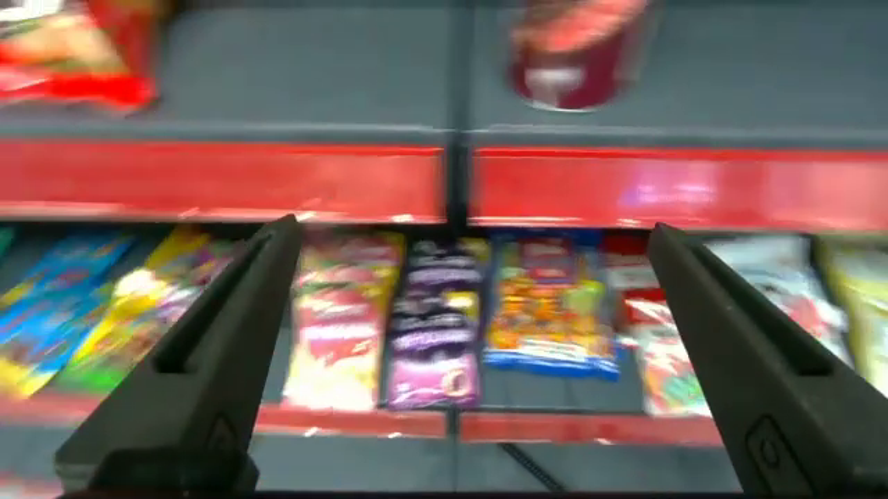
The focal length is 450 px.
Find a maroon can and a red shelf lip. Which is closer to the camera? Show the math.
Maroon can: pixel (575, 35), depth ≈ 19.6 cm
Red shelf lip: pixel (108, 180), depth ≈ 22.8 cm
Compare the depths: 19.6 < 22.8
Answer: maroon can
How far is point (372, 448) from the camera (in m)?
0.85
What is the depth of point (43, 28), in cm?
21.8
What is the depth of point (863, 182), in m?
0.21
